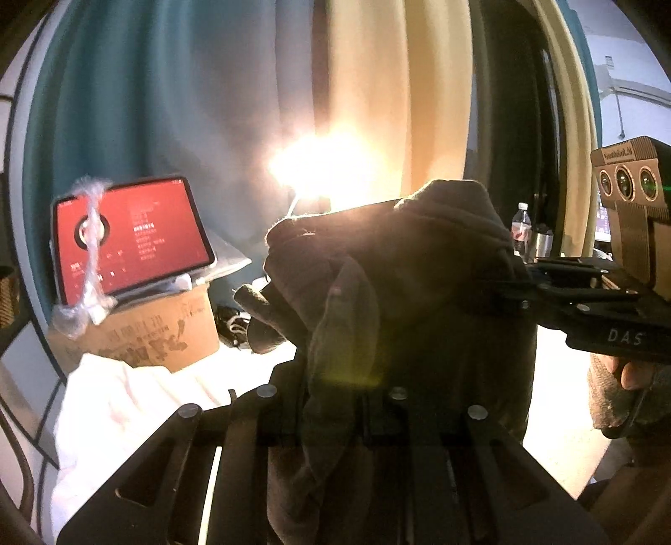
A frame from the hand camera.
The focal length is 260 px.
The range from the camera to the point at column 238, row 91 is 29 centimeters.
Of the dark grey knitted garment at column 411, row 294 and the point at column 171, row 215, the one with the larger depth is the point at column 171, row 215.
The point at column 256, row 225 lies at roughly 43 centimeters from the camera.
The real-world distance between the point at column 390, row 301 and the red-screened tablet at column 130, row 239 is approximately 33 centimeters.
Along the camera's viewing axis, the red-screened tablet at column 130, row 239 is 26 centimeters out.
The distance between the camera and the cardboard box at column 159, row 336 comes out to 28 centimeters.
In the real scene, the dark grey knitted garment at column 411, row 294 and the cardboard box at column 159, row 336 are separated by 32 centimeters, point to point.
